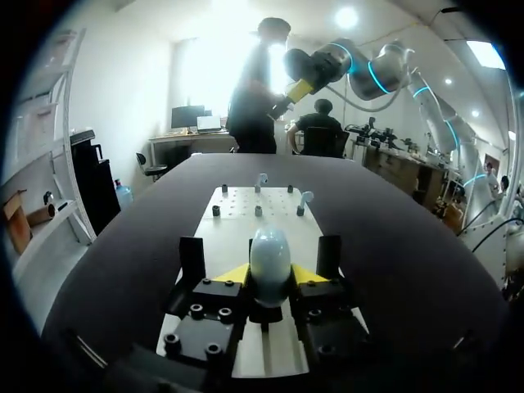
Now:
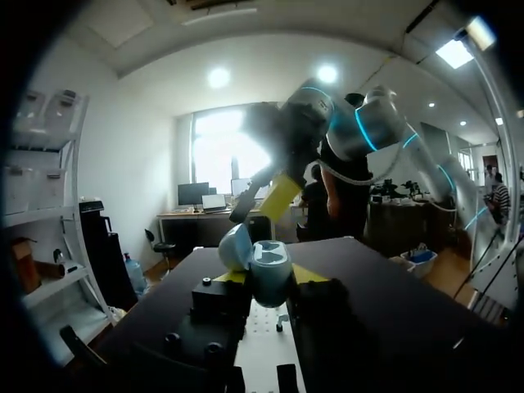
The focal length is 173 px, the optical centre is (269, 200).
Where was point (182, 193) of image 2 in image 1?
[176, 116]
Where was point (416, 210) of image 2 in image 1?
[412, 166]
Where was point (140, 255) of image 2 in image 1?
[131, 179]
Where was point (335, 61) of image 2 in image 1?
[357, 9]
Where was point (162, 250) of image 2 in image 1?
[153, 172]
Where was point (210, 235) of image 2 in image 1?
hidden
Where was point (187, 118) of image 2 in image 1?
[186, 43]
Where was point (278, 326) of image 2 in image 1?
[296, 208]
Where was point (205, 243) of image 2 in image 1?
hidden
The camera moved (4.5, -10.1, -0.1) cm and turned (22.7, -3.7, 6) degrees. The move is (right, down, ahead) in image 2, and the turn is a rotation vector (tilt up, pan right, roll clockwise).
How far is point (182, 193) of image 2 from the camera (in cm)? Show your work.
Match in image 1: (176, 116)
Lens distortion: too large to triangulate
Estimated depth: about 252.3 cm
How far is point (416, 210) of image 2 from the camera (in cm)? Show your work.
Match in image 1: (412, 166)
Lens distortion: too large to triangulate
Estimated depth: about 118.5 cm
